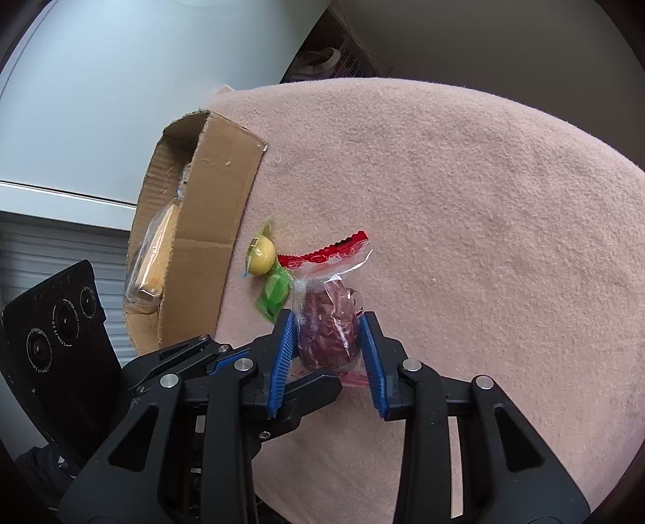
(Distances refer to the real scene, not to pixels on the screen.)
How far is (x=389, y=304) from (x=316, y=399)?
0.217ft

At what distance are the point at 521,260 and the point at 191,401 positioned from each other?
0.493 ft

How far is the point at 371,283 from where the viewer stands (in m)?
0.14

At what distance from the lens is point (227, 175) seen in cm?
18.0

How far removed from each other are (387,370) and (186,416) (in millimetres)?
70

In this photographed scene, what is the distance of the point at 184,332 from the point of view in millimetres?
184

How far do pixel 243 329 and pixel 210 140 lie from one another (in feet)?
0.51

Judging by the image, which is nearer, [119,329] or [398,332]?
[398,332]

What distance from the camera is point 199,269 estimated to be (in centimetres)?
18.4

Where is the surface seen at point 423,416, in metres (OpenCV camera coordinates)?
(0.027, 0.043, 0.053)

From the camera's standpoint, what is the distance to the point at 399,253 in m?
0.13

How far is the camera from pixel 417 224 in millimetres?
128

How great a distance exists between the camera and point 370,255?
0.466 ft

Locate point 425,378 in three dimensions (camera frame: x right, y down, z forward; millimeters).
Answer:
(33, 40, 69)

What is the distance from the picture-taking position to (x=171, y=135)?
0.25m

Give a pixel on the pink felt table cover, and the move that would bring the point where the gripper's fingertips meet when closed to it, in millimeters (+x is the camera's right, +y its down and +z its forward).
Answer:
[464,202], offset (73, -64, -15)

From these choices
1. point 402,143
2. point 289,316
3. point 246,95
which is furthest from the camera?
point 246,95

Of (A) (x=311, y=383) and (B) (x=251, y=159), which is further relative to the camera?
(B) (x=251, y=159)
